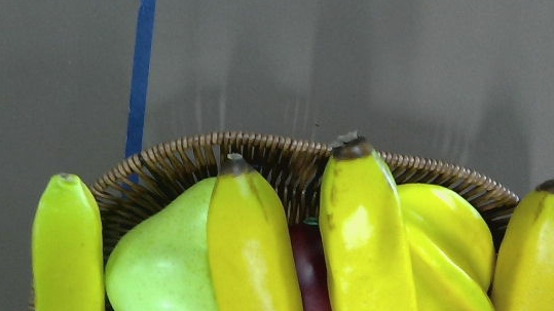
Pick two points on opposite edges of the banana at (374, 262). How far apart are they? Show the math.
Actual size ≈ 3.5 cm
Endpoints: (327, 269), (409, 257)
Size in the image = √((409 − 327)² + (269 − 257)²) = 83 px
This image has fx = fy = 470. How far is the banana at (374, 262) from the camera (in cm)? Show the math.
Distance = focal length × actual size / size in the image = 470 × 3.5 / 83 = 19.8 cm
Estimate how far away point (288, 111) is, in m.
0.293
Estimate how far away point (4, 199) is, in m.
0.299
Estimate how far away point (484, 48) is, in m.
0.290
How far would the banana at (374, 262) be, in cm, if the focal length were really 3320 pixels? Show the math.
Distance = focal length × actual size / size in the image = 3320 × 3.5 / 83 = 140.0 cm
